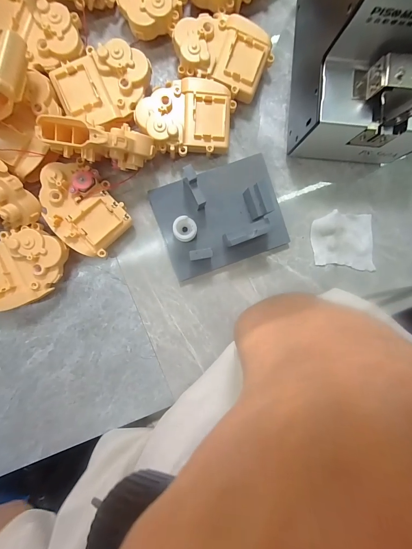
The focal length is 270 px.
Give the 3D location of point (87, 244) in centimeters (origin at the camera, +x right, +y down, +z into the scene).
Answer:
(-12.4, -3.2, 28.4)

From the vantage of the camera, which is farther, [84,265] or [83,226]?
[84,265]

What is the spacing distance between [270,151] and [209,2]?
6.42 inches

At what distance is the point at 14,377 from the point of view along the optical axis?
312 mm

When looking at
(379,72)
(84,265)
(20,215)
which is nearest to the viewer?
(379,72)

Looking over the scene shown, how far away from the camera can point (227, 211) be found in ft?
1.03

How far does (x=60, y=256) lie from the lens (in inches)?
11.13

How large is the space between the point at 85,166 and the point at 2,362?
0.788 ft

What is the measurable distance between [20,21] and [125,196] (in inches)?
7.48

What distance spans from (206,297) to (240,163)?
6.36 inches

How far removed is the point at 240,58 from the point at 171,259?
0.23 meters

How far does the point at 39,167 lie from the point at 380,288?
1.354ft

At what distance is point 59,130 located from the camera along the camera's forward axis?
24.9 centimetres

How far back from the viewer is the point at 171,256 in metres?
0.32

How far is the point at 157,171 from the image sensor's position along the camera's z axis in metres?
0.32

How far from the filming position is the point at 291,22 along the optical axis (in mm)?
317

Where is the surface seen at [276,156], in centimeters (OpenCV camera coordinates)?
(8.4, -14.1, 32.5)

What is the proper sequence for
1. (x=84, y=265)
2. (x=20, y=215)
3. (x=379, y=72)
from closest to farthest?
1. (x=379, y=72)
2. (x=20, y=215)
3. (x=84, y=265)

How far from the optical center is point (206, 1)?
0.947 ft

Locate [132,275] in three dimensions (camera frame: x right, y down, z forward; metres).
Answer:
(-0.087, 0.001, 0.321)

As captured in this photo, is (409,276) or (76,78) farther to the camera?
(409,276)

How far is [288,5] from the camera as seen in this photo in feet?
1.04
